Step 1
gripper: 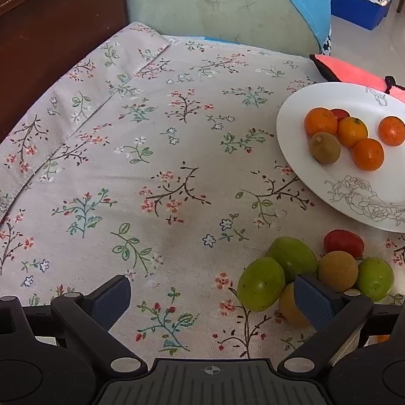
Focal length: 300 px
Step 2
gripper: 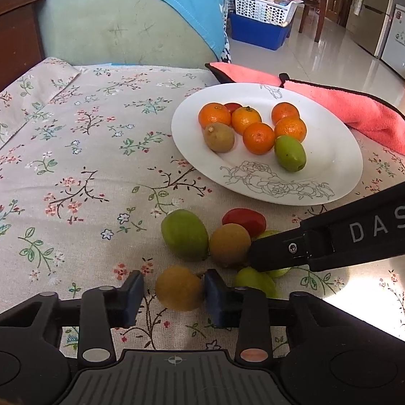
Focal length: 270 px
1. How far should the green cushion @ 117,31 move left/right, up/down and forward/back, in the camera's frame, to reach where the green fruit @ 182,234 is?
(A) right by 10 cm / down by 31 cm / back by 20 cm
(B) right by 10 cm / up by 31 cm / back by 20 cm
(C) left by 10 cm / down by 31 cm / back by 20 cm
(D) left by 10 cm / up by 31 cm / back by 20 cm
(A) right by 10 cm / down by 31 cm / back by 20 cm
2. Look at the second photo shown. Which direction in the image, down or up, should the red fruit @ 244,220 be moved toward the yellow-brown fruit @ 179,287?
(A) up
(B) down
(B) down
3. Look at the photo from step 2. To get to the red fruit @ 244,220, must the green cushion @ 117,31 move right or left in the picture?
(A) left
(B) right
(B) right
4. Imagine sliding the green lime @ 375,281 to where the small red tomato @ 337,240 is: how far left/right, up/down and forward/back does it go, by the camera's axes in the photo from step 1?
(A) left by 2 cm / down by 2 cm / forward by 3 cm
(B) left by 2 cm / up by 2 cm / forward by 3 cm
(B) left by 2 cm / up by 2 cm / forward by 3 cm
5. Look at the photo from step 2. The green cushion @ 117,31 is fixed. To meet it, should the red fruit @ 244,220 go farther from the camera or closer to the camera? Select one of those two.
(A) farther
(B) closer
(A) farther
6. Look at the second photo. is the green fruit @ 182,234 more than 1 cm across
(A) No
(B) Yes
(B) Yes
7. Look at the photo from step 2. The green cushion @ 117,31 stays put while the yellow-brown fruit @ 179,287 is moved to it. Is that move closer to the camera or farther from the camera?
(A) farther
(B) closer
(A) farther
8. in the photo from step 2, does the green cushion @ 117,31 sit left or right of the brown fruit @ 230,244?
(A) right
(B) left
(B) left
